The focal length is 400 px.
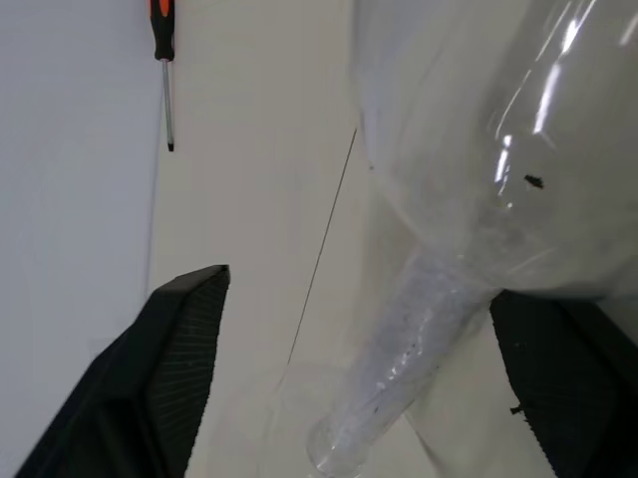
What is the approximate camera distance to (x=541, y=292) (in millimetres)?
75

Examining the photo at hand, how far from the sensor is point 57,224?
18.90 inches

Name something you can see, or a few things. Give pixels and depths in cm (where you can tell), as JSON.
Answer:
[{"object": "stem", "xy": [419, 318], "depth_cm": 9.5}, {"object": "wine glass", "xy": [497, 149]}]

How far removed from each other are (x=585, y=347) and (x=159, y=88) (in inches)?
19.18

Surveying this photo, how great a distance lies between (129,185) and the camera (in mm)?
502

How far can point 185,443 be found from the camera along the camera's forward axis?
0.235ft

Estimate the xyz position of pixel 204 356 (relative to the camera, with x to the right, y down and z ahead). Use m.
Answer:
(-0.022, 0.024, 0.080)

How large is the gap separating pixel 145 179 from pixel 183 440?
49.1 centimetres

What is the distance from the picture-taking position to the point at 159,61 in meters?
0.436

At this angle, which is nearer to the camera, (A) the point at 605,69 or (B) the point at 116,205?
(A) the point at 605,69

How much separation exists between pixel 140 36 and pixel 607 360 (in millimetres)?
488

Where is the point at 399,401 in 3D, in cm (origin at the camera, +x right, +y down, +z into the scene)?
(2.4, 4.6, 11.0)

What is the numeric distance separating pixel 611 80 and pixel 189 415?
0.113m

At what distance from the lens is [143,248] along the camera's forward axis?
55.2 cm

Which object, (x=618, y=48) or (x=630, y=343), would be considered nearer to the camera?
(x=630, y=343)

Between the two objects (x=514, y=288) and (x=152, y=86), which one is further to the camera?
(x=152, y=86)

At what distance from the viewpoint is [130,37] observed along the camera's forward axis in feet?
1.368

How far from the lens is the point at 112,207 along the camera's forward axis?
0.507 meters
